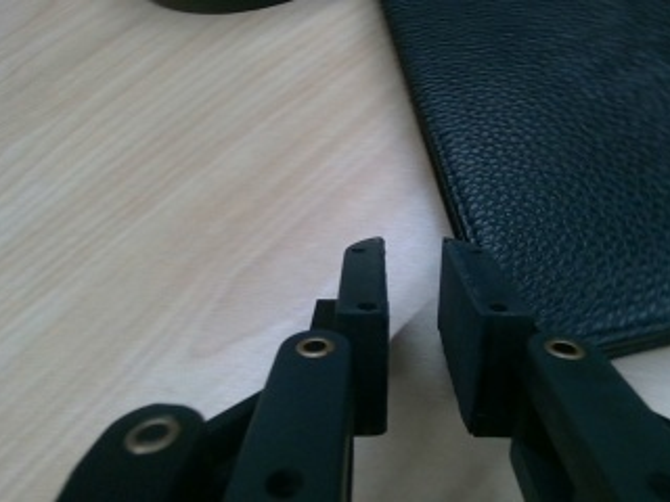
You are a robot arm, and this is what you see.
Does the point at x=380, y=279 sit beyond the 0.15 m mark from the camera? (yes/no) no
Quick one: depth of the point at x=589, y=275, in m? 0.092 m
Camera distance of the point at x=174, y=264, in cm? 14.1 cm
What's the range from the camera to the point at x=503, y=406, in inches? 2.9 in
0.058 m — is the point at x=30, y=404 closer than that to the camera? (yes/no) no
